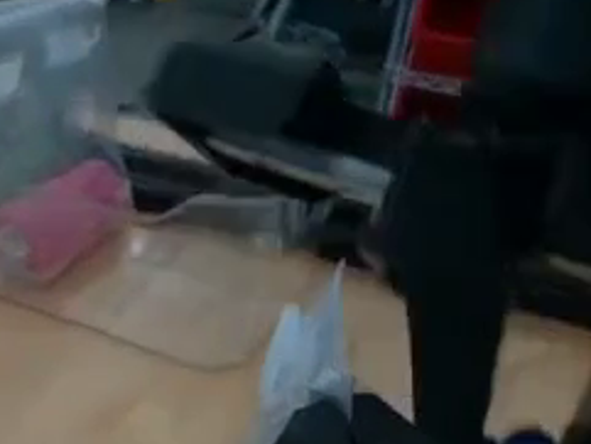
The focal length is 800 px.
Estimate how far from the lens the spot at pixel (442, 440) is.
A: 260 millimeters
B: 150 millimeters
B: 150 millimeters
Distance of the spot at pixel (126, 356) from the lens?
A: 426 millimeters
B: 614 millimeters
A: 426 millimeters
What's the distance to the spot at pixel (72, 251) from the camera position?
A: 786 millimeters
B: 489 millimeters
B: 489 millimeters
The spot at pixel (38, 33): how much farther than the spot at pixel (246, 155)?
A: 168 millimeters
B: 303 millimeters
B: 303 millimeters
